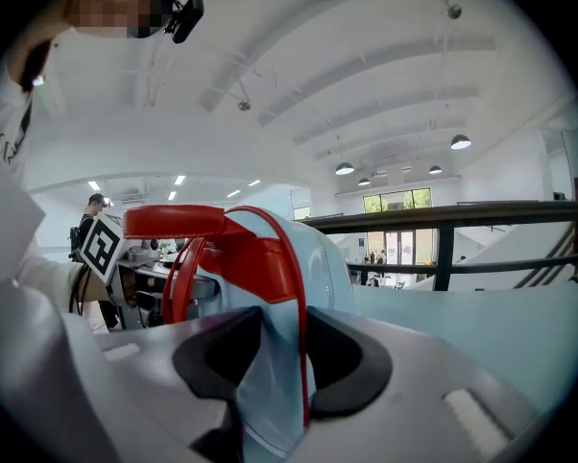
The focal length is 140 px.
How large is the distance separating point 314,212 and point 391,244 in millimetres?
2553

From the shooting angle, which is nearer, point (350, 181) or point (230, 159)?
point (230, 159)

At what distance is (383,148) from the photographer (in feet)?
7.87

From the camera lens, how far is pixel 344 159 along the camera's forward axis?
2.90m

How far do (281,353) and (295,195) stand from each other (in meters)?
3.32

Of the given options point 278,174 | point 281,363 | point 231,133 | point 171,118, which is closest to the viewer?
point 281,363

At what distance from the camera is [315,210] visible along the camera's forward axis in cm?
314.6

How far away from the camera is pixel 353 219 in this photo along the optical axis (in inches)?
14.03

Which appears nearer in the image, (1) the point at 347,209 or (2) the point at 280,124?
(2) the point at 280,124

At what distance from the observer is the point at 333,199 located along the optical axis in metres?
3.67

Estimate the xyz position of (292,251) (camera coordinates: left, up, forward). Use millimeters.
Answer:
(-2, -13, 98)

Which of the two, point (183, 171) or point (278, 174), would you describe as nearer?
point (183, 171)

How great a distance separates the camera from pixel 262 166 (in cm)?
210.3

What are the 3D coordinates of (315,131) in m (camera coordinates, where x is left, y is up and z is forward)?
(-0.423, 1.577, 2.017)

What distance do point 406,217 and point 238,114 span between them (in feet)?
6.31

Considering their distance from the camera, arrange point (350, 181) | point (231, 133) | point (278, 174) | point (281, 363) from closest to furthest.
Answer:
point (281, 363) → point (231, 133) → point (278, 174) → point (350, 181)

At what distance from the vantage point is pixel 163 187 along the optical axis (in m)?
2.45

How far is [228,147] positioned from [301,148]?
4.357ft

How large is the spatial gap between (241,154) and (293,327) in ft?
7.15

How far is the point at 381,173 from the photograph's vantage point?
2846 millimetres

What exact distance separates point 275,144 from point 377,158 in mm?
2333

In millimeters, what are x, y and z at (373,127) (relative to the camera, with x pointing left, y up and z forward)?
(-1349, 1667, 1867)

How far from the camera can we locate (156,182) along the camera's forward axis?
86.68 inches
